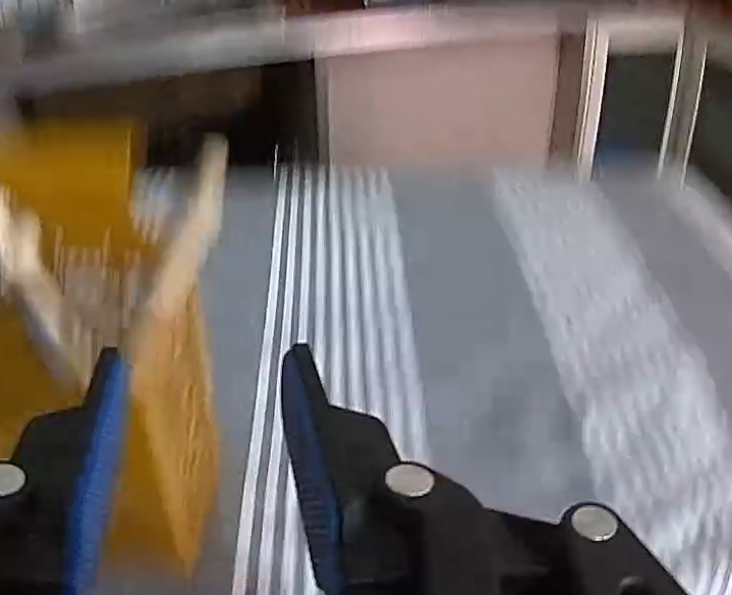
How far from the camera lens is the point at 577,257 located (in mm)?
444

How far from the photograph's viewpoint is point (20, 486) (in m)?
0.072

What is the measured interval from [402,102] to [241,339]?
85.3 centimetres

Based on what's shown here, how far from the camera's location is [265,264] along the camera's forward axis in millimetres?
433

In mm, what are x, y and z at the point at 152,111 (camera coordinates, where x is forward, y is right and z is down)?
(1009, -367, -323)

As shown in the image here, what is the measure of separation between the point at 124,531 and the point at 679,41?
1.462m

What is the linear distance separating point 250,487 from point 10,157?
188 mm

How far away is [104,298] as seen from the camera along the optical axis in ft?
0.805

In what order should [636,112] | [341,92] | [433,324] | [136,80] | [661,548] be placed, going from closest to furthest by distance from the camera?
[661,548] < [433,324] < [136,80] < [341,92] < [636,112]

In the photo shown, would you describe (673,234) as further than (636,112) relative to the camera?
No

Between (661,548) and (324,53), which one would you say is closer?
(661,548)

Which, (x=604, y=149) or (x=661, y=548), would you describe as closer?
(x=661, y=548)

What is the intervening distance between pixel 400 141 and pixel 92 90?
1.898 feet

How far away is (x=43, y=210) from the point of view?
0.222 meters

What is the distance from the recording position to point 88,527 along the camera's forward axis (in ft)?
0.245

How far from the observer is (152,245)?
23.2 cm

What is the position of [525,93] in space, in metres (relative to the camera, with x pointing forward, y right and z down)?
(1.234, 0.349, -0.404)

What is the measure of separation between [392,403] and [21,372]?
8.13 inches

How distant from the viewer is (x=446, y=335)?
381 mm

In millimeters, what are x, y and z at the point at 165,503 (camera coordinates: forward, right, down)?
(216, -70, 79)

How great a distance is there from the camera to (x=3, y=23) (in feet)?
3.669

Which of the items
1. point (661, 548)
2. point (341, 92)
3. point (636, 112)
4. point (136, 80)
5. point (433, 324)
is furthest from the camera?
point (636, 112)

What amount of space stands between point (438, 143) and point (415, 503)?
1.190 m
